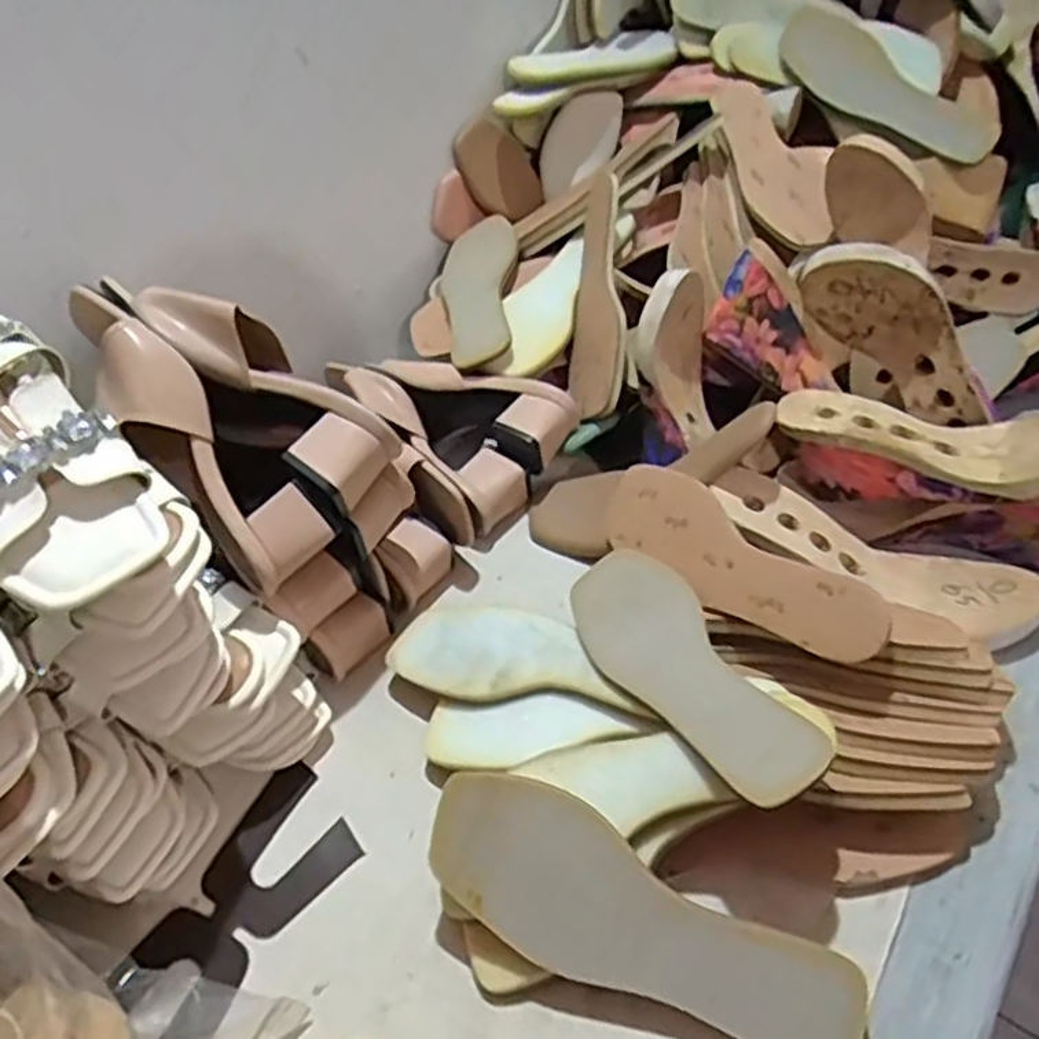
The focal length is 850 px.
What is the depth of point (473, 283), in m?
0.827
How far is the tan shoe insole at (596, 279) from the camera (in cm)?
78.8
